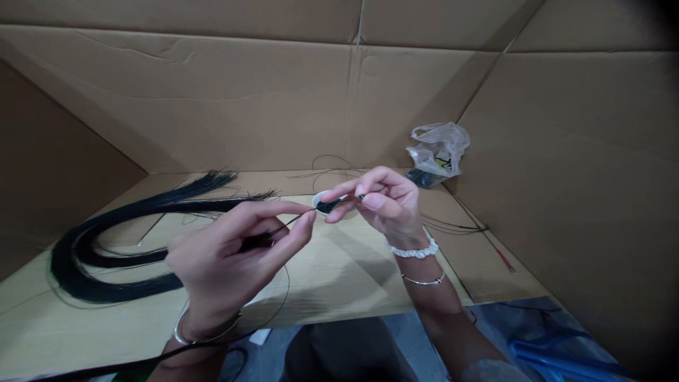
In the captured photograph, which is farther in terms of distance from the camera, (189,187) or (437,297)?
(189,187)

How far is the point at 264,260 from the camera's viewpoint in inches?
4.30

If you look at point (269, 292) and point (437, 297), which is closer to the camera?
point (437, 297)

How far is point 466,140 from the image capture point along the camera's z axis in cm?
48.5

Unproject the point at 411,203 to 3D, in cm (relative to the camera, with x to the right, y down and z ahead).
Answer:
(7.1, 1.4, 16.0)

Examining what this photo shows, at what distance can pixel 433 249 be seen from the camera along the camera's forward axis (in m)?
0.199

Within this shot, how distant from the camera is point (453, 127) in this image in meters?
0.465

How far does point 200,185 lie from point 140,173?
0.952 feet

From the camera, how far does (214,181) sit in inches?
22.54

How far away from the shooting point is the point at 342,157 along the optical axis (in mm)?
641

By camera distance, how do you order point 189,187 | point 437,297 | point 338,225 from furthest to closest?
point 189,187
point 338,225
point 437,297

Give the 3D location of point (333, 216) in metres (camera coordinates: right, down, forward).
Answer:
(-0.003, 0.025, 0.130)

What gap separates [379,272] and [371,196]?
338mm

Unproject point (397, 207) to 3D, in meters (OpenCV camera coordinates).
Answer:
(0.046, 0.015, 0.126)

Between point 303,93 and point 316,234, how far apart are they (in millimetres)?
503

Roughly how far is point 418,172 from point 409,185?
0.514 m

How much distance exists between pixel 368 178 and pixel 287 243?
88 mm

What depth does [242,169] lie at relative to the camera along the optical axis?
60.1cm

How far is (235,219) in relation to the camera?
9.7cm

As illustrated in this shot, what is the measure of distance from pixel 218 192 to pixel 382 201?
57.9 cm

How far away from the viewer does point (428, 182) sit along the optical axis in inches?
22.50

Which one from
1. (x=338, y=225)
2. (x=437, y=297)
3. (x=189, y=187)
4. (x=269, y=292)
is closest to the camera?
(x=437, y=297)

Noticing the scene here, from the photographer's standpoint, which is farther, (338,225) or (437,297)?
(338,225)
